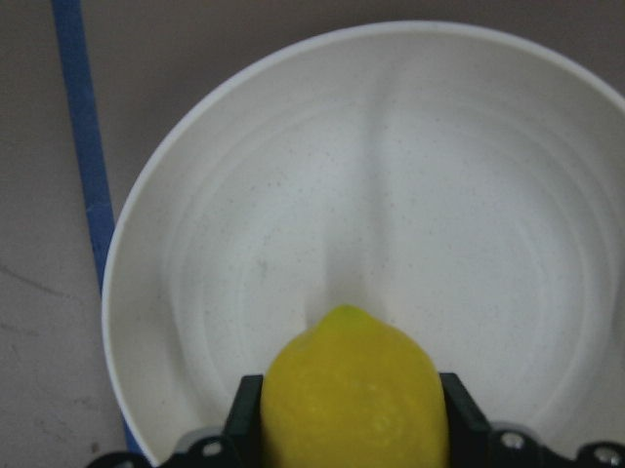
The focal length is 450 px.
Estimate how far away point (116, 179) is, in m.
0.169
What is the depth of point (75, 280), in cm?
17.9
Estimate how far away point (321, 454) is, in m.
0.117
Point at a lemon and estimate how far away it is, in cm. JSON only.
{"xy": [353, 399], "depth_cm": 12.1}
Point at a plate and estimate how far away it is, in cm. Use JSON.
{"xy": [417, 173], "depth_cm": 16.1}
